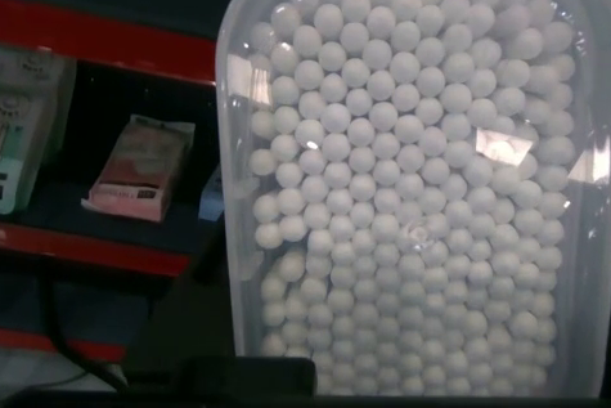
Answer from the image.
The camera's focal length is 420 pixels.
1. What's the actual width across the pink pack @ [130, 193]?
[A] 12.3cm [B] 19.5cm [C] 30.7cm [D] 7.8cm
[A]
